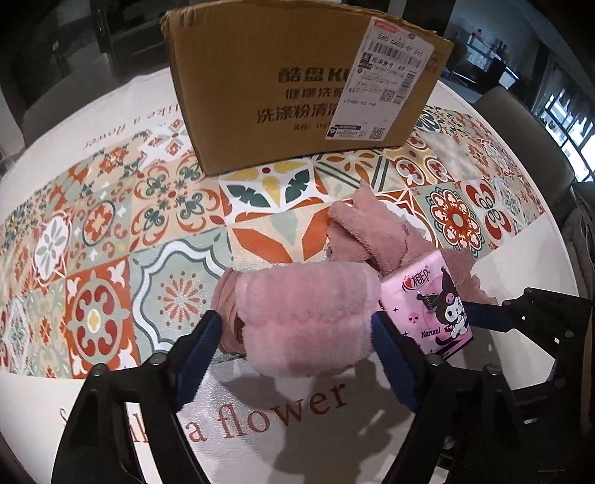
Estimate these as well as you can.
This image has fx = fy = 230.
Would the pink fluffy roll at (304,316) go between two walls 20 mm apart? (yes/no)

No.

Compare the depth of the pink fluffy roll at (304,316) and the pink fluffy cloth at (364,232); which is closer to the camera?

The pink fluffy roll.

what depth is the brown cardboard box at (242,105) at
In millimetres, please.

135 mm.

